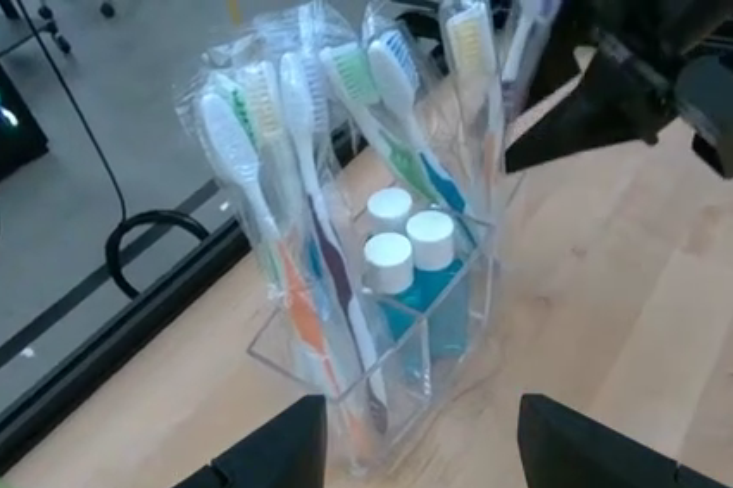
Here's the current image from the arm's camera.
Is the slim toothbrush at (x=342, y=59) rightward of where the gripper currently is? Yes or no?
No.

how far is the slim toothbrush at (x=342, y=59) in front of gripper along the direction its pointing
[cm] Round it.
14 centimetres.

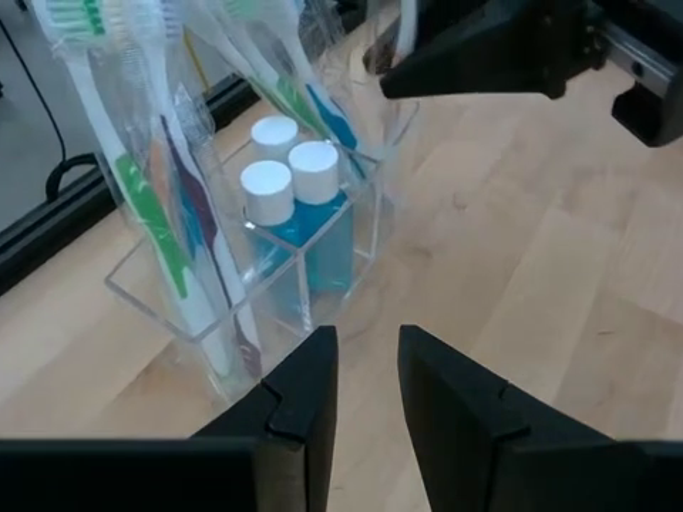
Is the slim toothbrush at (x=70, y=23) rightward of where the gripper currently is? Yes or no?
No.

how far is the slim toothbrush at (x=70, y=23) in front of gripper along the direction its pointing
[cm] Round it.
4 centimetres.

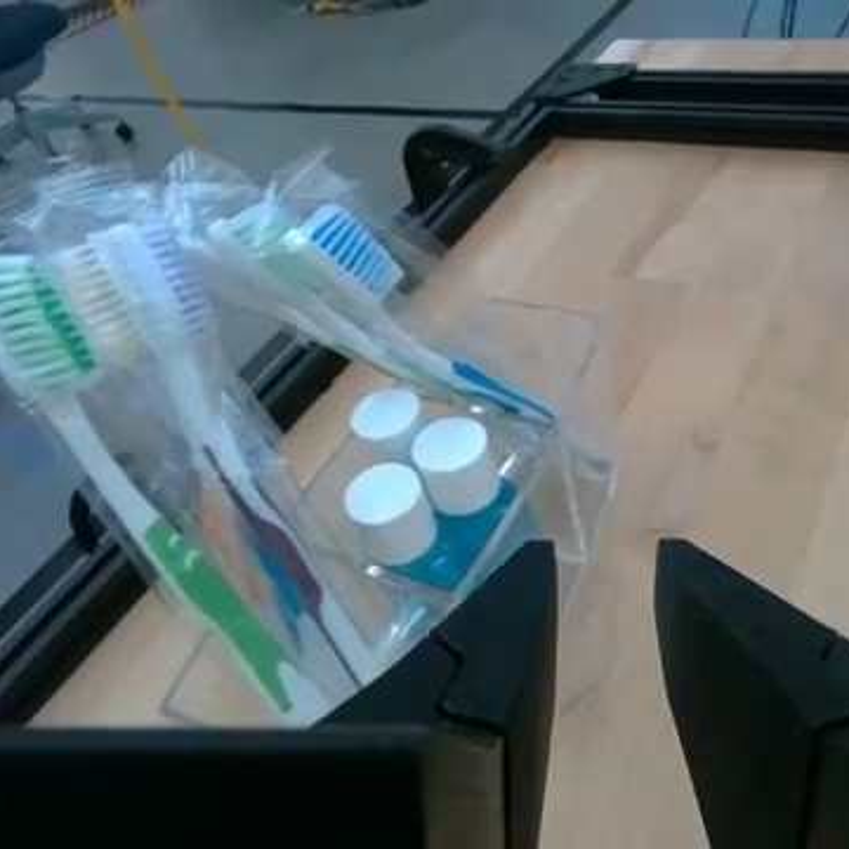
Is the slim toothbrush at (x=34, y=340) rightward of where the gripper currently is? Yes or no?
No.

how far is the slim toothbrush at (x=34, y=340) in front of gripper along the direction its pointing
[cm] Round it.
4 centimetres.

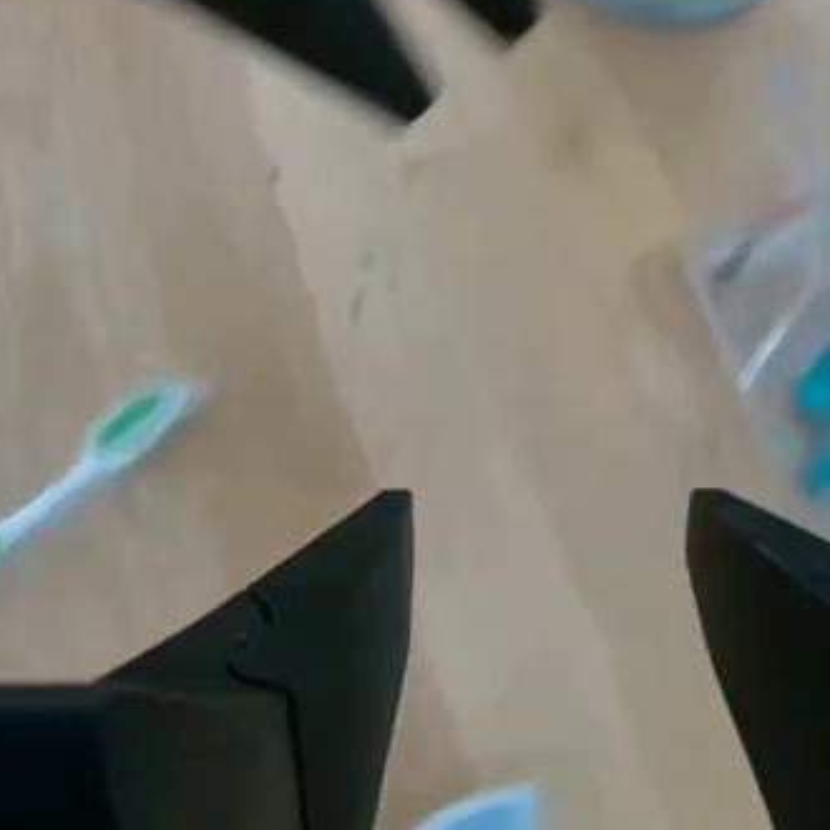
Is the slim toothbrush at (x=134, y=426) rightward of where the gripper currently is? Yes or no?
No.

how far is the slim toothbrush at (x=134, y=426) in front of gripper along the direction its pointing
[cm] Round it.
12 centimetres.

